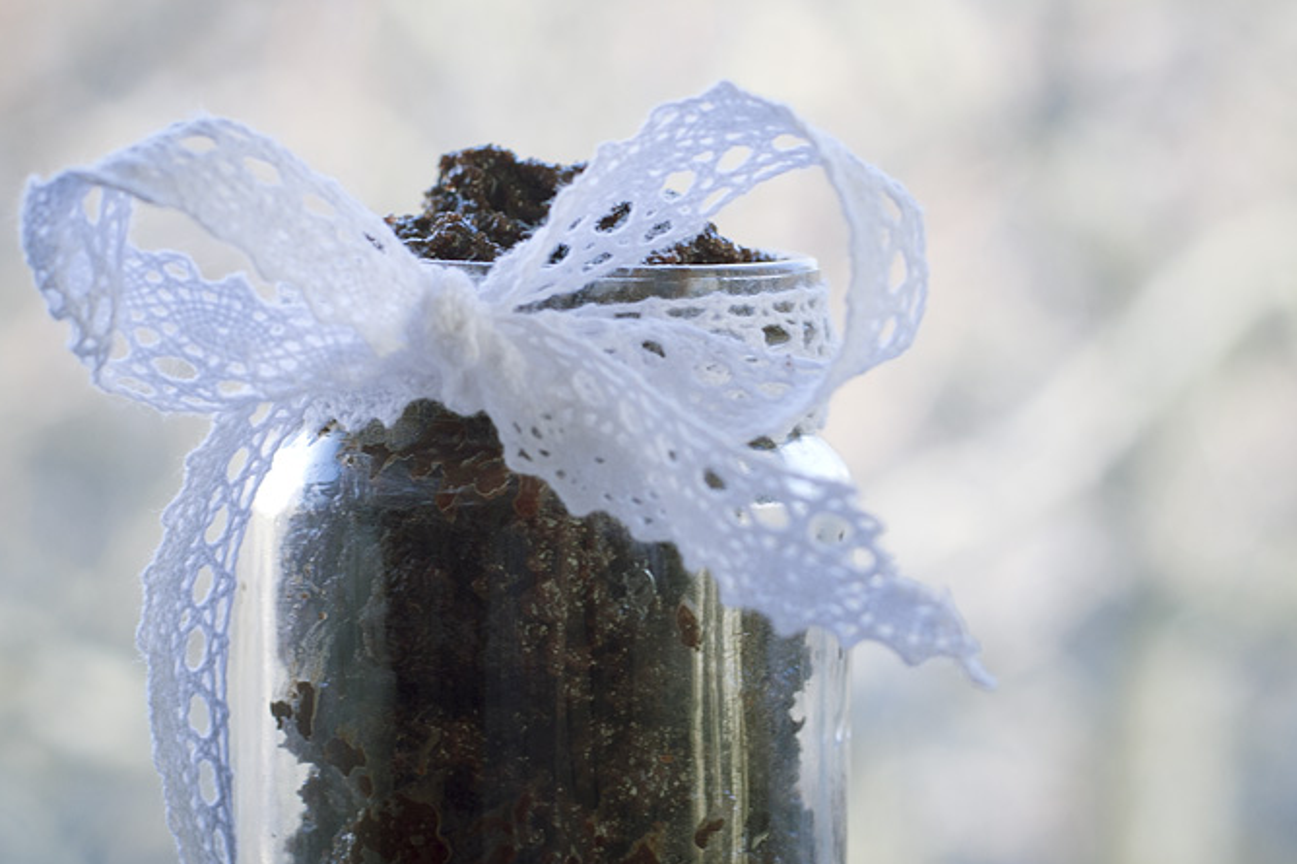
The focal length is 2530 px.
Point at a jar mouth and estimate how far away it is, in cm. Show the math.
Pixel: (680, 278)
Edges: (428, 263), (820, 278)
Apparent size = √((820 − 428)² + (278 − 263)²) = 392 px
Real size ≈ 4.2 cm
Depth = focal length × real size / apparent size = 2530 × 4.2 / 392 = 27.1 cm
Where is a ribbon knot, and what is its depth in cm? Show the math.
Pixel: (465, 342)
Edges: (433, 265), (488, 400)
Apparent size = √((488 − 433)² + (400 − 265)²) = 146 px
Real size ≈ 1.5 cm
Depth = focal length × real size / apparent size = 2530 × 1.5 / 146 = 26.0 cm
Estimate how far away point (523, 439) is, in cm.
25.4
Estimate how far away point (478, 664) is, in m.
0.264
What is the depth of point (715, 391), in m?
0.268
